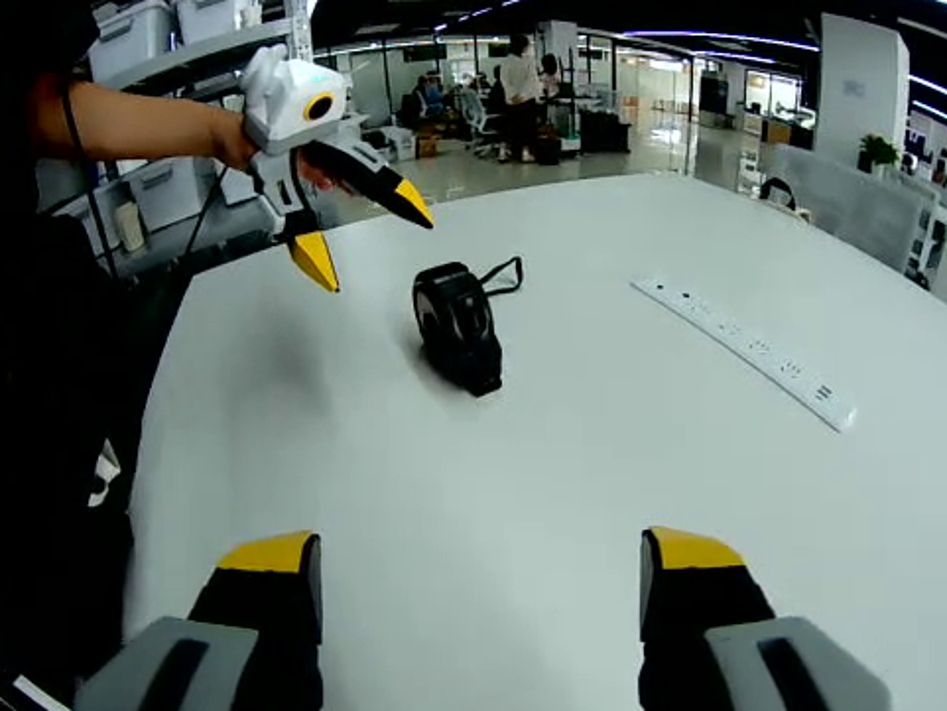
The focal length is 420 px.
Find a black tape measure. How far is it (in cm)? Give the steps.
Position in the image: (451, 300)
Opposite edges: (468, 270), (468, 390)
Size in the image = 390 - 270 = 120 px
True size ≈ 9.5 cm
Distance = focal length · true size / size in the image = 420 · 9.5 / 120 = 33.2 cm
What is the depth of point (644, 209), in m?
0.71
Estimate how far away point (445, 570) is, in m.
0.21
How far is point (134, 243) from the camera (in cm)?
96.0
